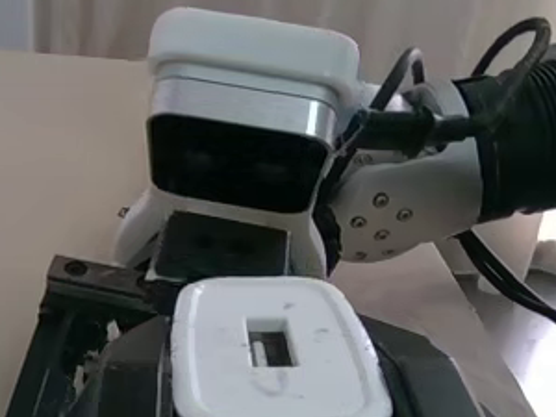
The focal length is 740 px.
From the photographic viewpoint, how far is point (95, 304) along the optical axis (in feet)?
0.620

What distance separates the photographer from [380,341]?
8.6 cm

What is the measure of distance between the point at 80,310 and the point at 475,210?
0.165 metres

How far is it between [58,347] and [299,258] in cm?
7.1

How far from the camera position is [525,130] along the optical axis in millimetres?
279

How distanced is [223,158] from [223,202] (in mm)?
23

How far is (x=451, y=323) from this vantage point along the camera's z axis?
29.4 cm

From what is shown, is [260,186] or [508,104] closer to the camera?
[260,186]

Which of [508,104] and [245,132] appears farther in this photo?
[508,104]

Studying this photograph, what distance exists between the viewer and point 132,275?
19.8 cm

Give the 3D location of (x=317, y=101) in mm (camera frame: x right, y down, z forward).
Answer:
(8, -22, 159)

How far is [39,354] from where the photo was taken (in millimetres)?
181

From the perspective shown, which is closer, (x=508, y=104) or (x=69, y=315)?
(x=69, y=315)

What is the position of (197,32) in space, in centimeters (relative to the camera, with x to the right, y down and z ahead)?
(-1.7, -3.7, 15.7)

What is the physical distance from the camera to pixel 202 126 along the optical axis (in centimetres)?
15.7

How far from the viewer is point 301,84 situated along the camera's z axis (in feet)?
0.518

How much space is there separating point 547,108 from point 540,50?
0.021m

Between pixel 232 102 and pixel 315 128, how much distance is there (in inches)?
0.72

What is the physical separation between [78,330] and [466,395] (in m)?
0.135

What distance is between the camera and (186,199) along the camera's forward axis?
0.190 meters

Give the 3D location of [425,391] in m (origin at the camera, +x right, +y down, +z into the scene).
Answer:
(0.015, 0.019, 0.074)
